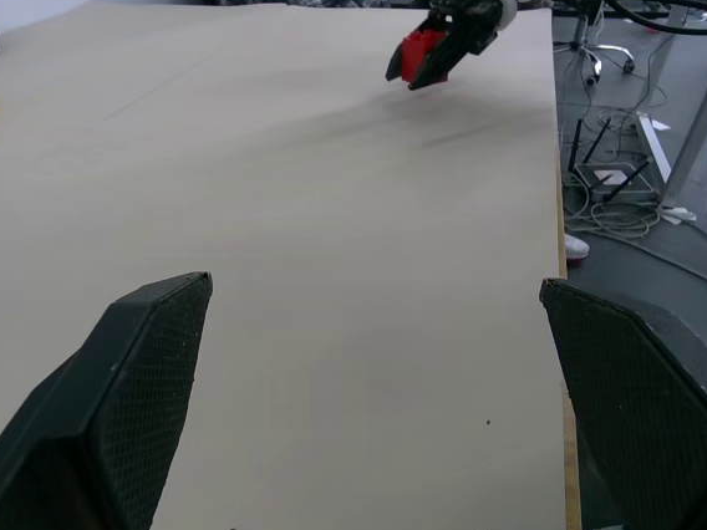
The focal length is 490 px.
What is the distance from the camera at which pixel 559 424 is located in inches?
7.52

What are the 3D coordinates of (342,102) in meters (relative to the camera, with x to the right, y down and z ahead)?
(-0.010, -0.157, 0.472)

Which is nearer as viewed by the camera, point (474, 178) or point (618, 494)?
point (618, 494)

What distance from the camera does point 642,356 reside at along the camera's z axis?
0.232 feet

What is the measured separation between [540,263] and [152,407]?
0.245 m

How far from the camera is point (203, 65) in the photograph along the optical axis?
0.590 m

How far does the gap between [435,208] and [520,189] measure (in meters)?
0.065

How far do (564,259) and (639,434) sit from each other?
0.726 feet

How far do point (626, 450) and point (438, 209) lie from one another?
256 mm

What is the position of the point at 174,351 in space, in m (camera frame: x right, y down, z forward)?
(-0.030, 0.014, 0.080)

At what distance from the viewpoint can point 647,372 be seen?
7.0 centimetres

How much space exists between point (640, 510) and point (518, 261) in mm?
215

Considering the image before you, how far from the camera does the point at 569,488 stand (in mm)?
171

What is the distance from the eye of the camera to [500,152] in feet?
1.252

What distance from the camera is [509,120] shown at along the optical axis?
0.427 m

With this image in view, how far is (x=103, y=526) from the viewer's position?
6.2 cm

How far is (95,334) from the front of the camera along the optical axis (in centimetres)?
7.0

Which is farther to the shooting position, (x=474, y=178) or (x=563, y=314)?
(x=474, y=178)

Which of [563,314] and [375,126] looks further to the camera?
[375,126]

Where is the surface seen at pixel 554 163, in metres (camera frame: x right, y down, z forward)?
(0.149, -0.075, 0.364)

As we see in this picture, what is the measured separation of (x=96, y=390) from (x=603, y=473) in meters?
0.077
